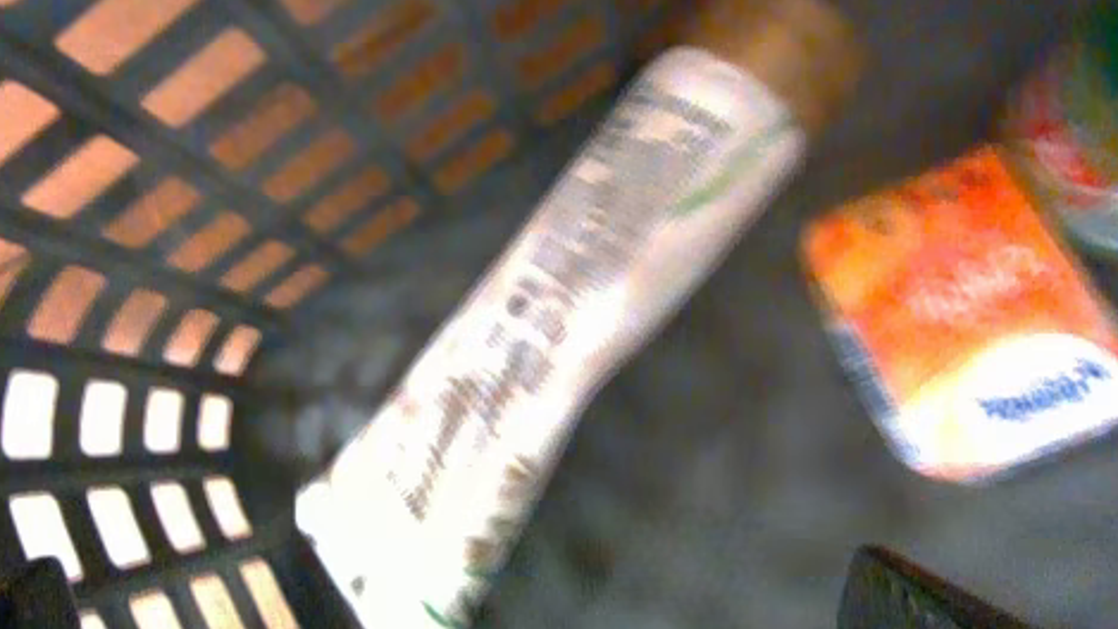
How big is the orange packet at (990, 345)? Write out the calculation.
Real size ≈ 7.6 cm
Edges: (909, 181), (1044, 452)
Size in pixels = √((1044 − 909)² + (452 − 181)²) = 303 px
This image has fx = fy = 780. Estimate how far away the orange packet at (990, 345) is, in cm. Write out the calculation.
Depth = focal length × real size / size in pixels = 780 × 7.6 / 303 = 19.6 cm
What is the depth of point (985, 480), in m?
0.211
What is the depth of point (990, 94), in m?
0.226
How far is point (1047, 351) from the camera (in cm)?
18.7
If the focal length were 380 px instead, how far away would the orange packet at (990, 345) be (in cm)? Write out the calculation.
Depth = focal length × real size / size in pixels = 380 × 7.6 / 303 = 9.5 cm
